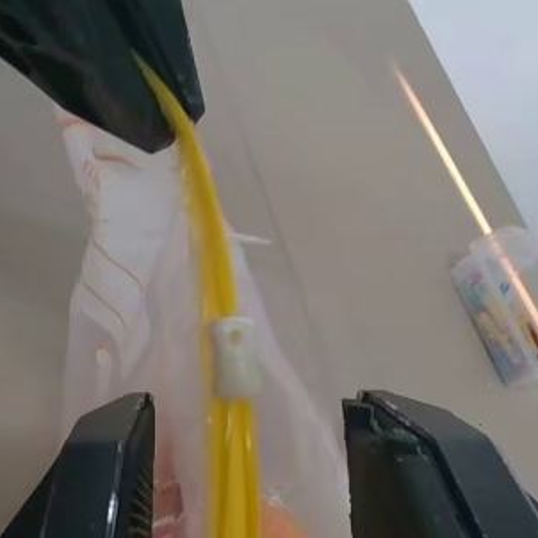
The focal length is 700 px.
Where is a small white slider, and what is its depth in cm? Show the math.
Pixel: (234, 351)
Endpoints: (233, 318), (239, 399)
Apparent span = √((239 − 233)² + (399 − 318)²) = 81 px
Physical span ≈ 1.1 cm
Depth = focal length × physical span ÷ apparent span = 700 × 1.1 ÷ 81 = 9.5 cm
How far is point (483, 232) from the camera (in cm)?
53.0
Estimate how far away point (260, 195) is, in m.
0.332
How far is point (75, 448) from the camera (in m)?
0.076
